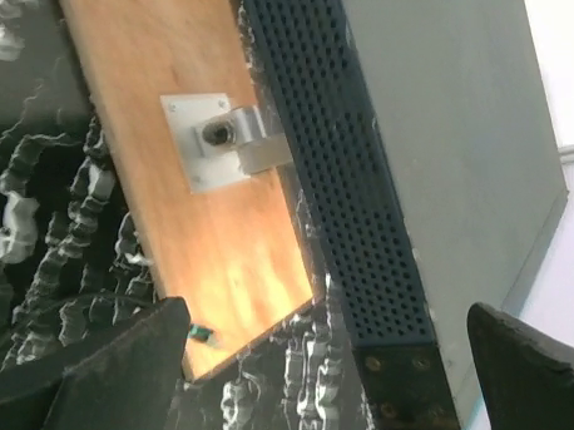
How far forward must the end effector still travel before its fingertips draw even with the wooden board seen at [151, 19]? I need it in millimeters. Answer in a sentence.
The forward distance from the fingertips along the tool axis to the wooden board seen at [151, 19] is 398mm.
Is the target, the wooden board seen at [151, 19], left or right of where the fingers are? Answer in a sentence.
From the hand's current position, the wooden board seen at [151, 19] is to the left.
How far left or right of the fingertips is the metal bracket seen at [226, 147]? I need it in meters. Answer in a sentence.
To line the gripper up with the metal bracket seen at [226, 147], it needs to move 0.11m left.
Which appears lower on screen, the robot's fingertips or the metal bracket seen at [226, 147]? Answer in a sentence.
In the picture, the robot's fingertips appear lower than the metal bracket seen at [226, 147].
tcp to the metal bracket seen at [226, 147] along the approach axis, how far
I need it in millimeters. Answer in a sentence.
The axial distance from the jaws to the metal bracket seen at [226, 147] is 312mm.
